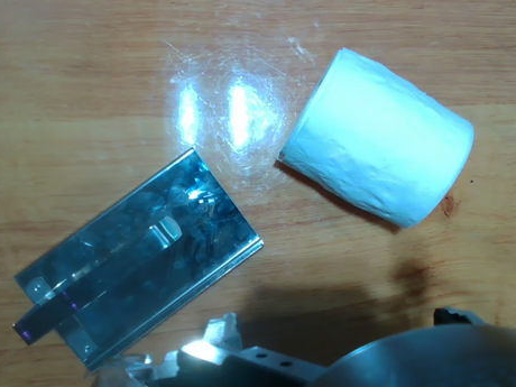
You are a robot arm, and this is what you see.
(1) Give me a length estimate for the shiny holder. Reply in plain English.
Solution: The maximum extent of the shiny holder is roughly 20.9 centimeters.
